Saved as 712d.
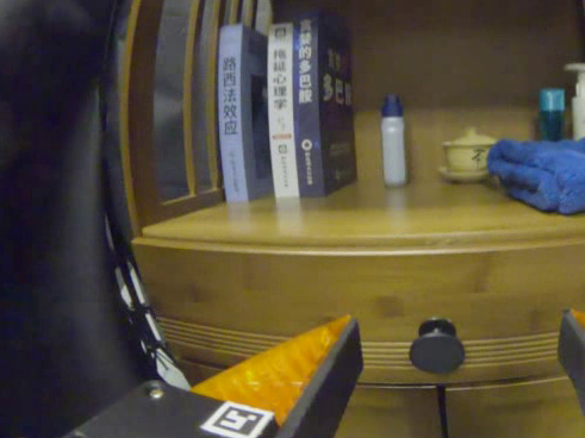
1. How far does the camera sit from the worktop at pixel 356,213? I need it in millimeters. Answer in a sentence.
Relative to the camera, the worktop at pixel 356,213 sits at a depth of 382 mm.
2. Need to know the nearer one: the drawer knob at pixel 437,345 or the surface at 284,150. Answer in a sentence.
Comparing the drawer knob at pixel 437,345 with the surface at 284,150, the nearer to the camera is the drawer knob at pixel 437,345.
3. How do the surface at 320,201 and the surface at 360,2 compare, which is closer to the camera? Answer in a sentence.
In the comparison between the surface at 320,201 and the surface at 360,2, the closer to the camera is the surface at 320,201.
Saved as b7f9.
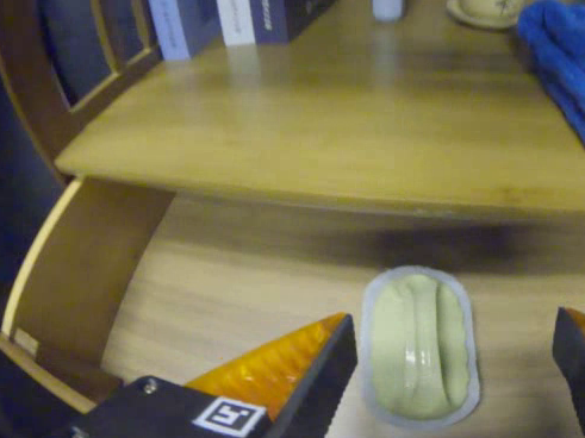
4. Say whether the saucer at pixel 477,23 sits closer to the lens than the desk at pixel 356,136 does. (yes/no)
no
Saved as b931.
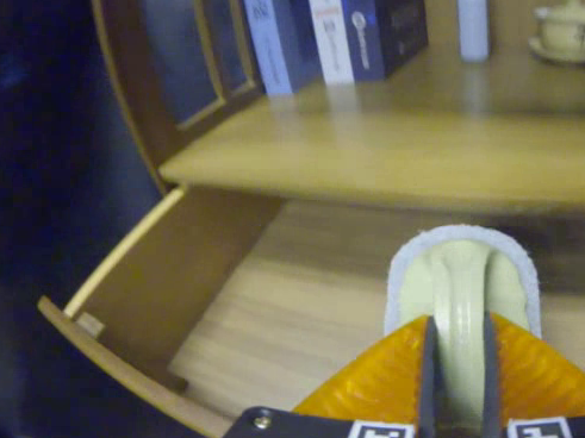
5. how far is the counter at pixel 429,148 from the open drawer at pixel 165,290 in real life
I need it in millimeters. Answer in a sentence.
The estimated distance from the counter at pixel 429,148 to the open drawer at pixel 165,290 is 241 mm.
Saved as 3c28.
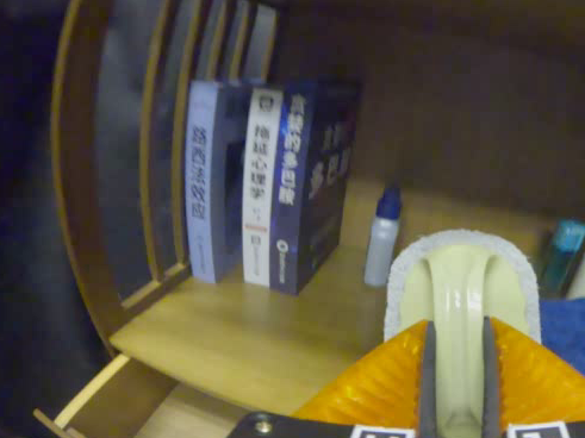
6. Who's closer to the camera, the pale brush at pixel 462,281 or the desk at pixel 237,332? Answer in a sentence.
Of the pale brush at pixel 462,281 and the desk at pixel 237,332, the camera is closer to the pale brush.
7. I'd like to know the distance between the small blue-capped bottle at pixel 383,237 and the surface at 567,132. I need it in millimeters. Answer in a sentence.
The 3D distance between the small blue-capped bottle at pixel 383,237 and the surface at 567,132 comes to 292 mm.
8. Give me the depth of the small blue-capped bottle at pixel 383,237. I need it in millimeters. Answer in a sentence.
The small blue-capped bottle at pixel 383,237 is at a depth of 448 mm.
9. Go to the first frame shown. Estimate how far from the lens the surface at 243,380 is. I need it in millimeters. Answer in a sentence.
From the lens, the surface at 243,380 is about 112 mm away.
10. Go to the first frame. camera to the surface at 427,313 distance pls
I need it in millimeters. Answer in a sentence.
The surface at 427,313 has a depth from the camera of 291 mm.
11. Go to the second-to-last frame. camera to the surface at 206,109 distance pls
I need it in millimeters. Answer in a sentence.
As far as I can tell, the surface at 206,109 is 355 mm from the camera.
